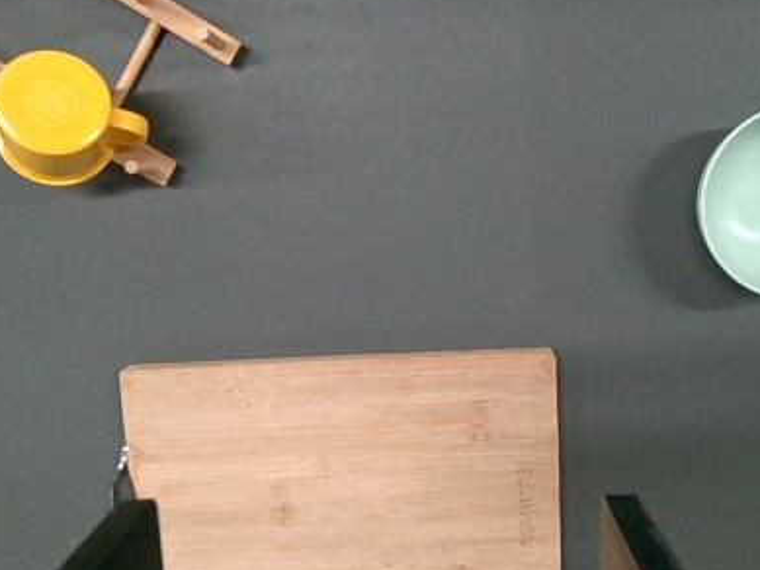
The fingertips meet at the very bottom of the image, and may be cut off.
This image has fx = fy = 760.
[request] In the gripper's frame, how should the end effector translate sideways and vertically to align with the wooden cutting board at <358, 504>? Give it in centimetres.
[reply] It's 4.7 centimetres to the left and 16.4 centimetres down in the gripper's frame.
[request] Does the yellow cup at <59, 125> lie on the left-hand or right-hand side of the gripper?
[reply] Going by the photo, left.
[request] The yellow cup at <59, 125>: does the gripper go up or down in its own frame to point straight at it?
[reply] For pointing at the yellow cup at <59, 125>, the required vertical shift in the gripper's own frame is up.
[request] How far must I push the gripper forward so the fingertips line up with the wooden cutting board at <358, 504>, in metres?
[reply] I'd say 0.409 metres.
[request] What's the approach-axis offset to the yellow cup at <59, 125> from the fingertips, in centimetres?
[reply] Roughly 31.1 centimetres ahead of the tips.
